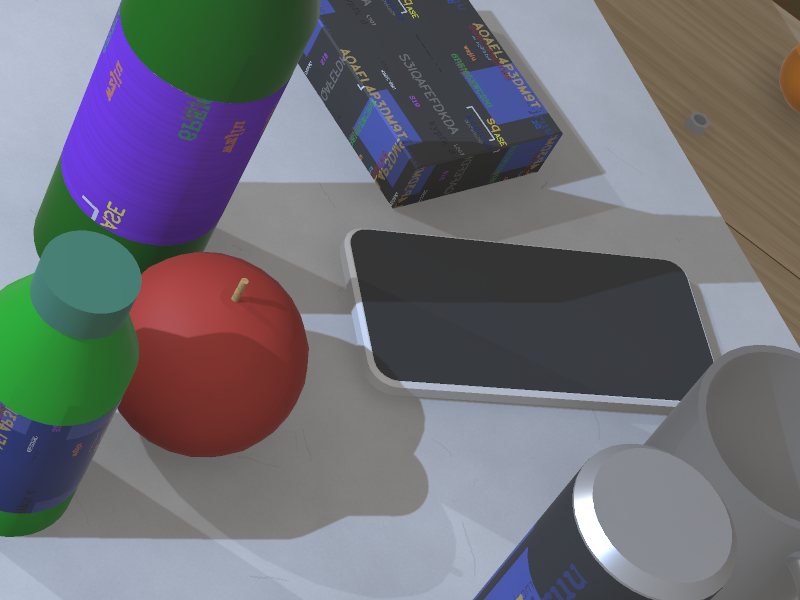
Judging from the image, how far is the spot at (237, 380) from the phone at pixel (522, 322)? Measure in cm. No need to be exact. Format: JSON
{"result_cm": 16}
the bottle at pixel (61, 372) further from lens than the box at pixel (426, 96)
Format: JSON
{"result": false}
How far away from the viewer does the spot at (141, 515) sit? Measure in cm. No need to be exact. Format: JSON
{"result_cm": 69}
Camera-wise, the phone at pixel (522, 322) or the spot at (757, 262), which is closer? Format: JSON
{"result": "phone at pixel (522, 322)"}
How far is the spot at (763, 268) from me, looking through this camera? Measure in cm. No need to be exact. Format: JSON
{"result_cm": 225}
